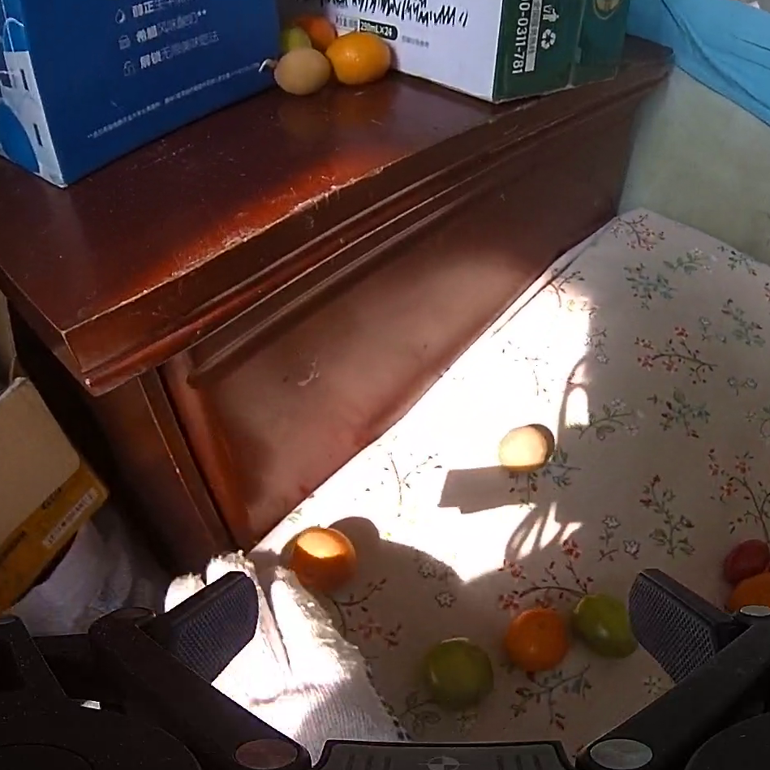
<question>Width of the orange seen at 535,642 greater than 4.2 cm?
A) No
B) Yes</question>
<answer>A</answer>
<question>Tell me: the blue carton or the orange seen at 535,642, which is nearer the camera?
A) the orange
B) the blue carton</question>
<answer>B</answer>
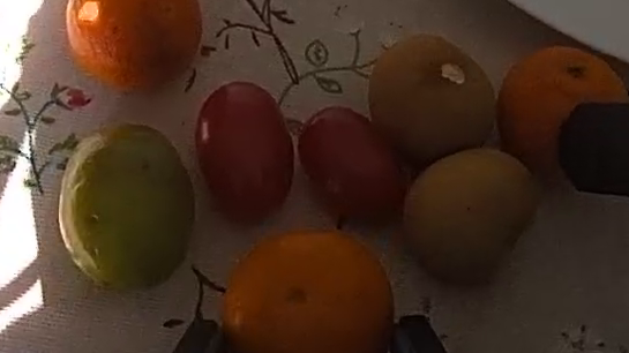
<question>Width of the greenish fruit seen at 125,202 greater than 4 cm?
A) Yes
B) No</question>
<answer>B</answer>
